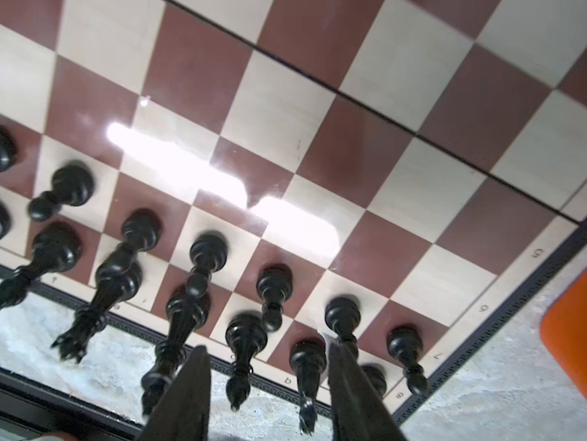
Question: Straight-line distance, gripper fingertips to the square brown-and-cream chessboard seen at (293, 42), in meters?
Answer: 0.093 meters

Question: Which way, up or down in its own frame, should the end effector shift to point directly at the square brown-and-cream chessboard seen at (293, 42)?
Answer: up

